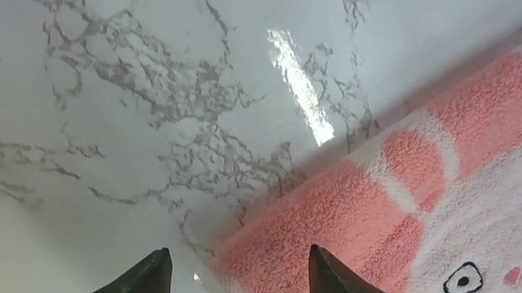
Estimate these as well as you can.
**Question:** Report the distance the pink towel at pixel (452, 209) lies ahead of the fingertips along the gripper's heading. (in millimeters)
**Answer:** The gripper's remaining advance to be level with the pink towel at pixel (452, 209) is 34 mm.

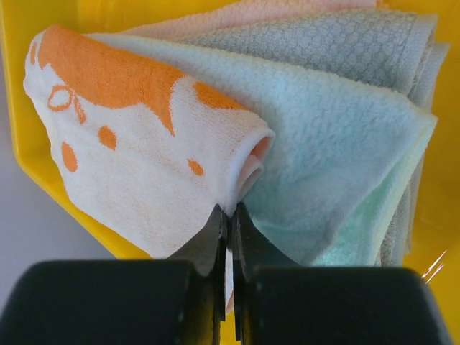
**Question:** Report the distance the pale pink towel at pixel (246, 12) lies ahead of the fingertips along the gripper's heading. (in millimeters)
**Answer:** The gripper's remaining advance to be level with the pale pink towel at pixel (246, 12) is 77 mm.

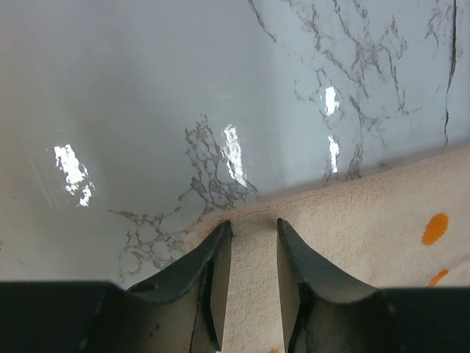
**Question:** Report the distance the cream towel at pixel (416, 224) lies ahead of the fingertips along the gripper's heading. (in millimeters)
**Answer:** The gripper's remaining advance to be level with the cream towel at pixel (416, 224) is 32 mm.

